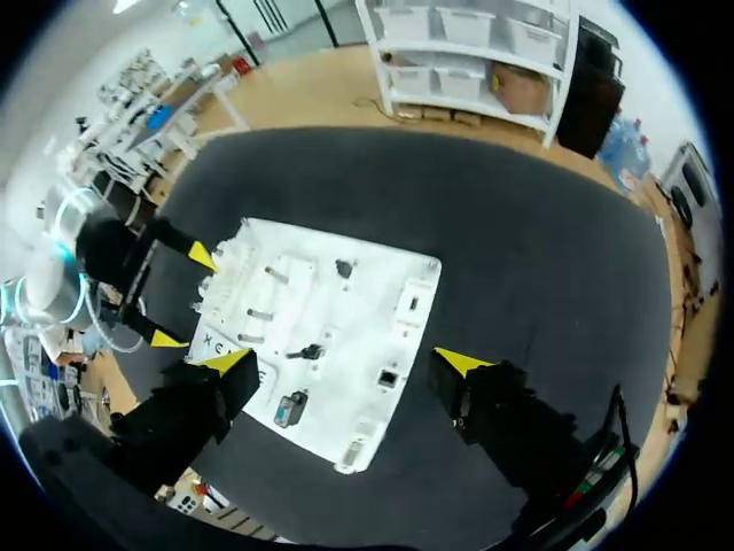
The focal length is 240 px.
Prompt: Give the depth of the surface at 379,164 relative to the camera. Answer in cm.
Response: 32.5

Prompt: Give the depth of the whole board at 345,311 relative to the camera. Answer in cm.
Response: 25.8

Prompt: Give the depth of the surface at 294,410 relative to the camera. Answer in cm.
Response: 19.9

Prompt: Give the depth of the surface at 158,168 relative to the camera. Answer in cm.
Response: 137.1

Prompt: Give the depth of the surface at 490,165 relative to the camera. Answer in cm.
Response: 27.7

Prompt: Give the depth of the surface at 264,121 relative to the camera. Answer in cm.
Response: 168.1

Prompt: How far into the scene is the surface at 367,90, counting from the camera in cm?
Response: 149.5

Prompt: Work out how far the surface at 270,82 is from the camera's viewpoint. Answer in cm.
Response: 206.0

